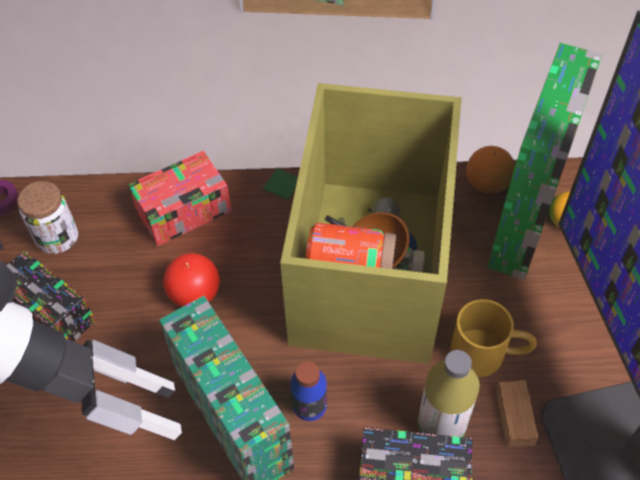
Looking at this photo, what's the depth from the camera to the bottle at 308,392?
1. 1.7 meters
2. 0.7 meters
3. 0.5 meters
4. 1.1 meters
4
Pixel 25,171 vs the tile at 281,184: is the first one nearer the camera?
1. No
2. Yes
1
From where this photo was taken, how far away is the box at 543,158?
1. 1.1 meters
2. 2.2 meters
1
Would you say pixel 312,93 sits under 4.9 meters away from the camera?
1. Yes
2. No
1
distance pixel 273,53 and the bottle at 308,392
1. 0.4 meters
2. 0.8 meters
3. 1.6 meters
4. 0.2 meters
3
